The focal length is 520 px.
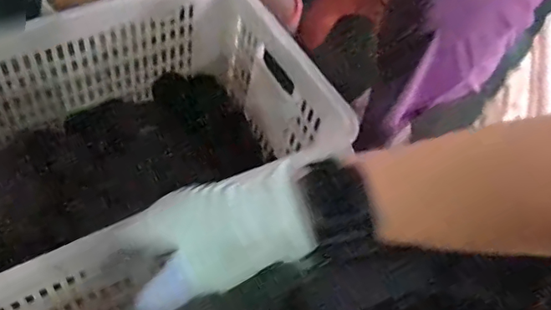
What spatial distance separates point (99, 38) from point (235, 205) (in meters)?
0.551

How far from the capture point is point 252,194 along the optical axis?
0.990ft

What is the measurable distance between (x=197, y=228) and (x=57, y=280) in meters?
0.348

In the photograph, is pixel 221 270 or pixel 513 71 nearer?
pixel 221 270

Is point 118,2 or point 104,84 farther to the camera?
point 104,84

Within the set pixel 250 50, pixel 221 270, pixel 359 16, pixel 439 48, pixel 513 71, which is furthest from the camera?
pixel 359 16

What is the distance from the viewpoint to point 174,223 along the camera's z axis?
0.308 metres

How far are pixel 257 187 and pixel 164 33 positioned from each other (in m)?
0.586

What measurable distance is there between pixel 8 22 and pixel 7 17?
12 mm

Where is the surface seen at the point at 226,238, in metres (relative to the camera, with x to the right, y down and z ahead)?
(-0.030, 0.048, 0.294)

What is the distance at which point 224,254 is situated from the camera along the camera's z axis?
29.3cm

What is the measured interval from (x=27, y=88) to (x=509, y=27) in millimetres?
634

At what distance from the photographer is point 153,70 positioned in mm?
869

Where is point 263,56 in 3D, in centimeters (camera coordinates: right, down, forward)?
(-2.3, -14.9, 79.1)

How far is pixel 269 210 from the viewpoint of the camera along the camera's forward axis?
29.7 centimetres

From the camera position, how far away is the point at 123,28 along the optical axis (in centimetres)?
76.4

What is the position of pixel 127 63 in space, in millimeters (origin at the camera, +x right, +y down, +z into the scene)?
(-245, -150, 818)

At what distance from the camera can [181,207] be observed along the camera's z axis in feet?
1.018

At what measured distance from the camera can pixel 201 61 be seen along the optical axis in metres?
0.904

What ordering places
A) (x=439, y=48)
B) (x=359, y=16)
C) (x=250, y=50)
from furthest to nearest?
(x=359, y=16) > (x=250, y=50) > (x=439, y=48)

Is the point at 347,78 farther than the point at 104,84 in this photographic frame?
Yes

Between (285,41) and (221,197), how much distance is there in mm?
460

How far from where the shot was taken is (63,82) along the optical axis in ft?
2.515
